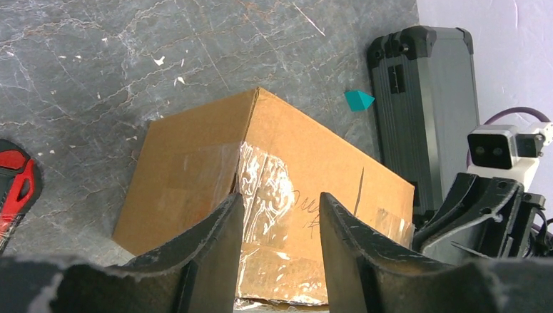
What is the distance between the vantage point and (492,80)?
629 millimetres

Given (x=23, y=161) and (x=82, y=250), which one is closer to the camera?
(x=23, y=161)

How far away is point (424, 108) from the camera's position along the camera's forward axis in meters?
0.460

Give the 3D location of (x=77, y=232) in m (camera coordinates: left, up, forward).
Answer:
(0.157, -0.060, 0.244)

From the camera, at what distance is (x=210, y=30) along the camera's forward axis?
0.327 m

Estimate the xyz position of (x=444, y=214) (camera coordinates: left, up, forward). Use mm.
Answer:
(-159, -55, 285)

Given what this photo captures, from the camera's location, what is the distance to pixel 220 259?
0.301ft

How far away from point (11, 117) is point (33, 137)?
1.8 centimetres

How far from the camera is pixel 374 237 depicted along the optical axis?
0.296ft

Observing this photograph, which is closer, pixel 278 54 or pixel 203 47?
pixel 203 47

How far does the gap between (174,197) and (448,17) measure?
2.311 feet

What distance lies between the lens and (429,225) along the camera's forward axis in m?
0.276

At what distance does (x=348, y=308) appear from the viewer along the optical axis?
0.261 ft

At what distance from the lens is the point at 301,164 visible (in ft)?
0.643

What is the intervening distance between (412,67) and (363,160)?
0.980ft

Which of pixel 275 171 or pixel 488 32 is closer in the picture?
pixel 275 171

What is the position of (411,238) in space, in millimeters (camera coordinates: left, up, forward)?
(-118, -72, 264)

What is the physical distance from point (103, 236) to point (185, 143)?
11.2 centimetres

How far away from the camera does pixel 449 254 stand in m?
0.258

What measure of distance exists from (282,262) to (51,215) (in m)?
0.181

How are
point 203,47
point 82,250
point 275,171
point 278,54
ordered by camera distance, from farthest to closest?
point 278,54 > point 203,47 > point 82,250 > point 275,171

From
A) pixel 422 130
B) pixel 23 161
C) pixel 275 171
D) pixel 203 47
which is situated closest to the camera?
pixel 275 171

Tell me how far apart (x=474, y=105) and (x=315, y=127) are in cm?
51.0
